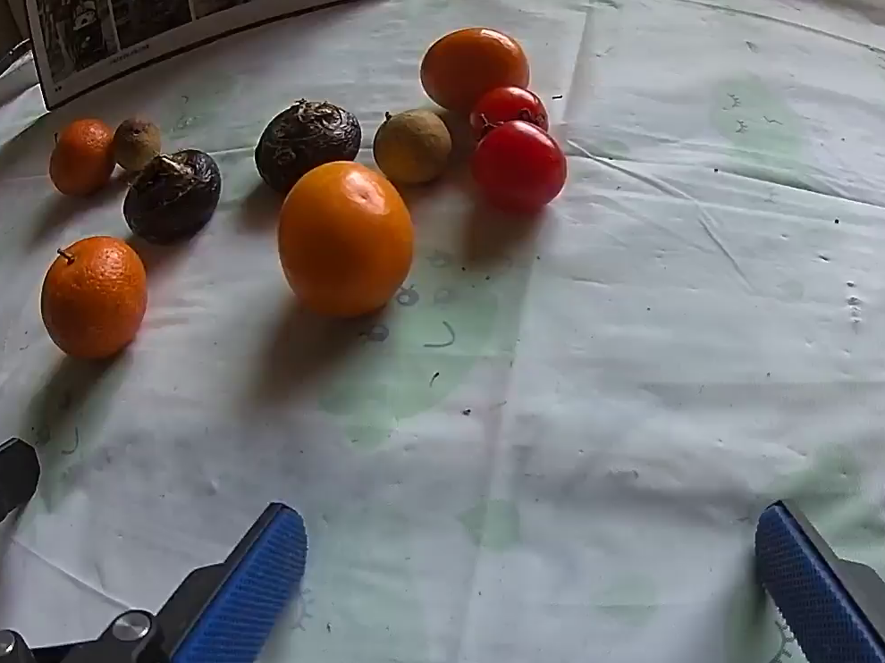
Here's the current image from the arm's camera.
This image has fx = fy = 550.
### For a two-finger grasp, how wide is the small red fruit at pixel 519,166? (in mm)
27 millimeters

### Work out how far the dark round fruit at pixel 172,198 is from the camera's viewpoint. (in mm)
156 millimeters

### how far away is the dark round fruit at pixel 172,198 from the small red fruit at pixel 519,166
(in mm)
121 millimeters

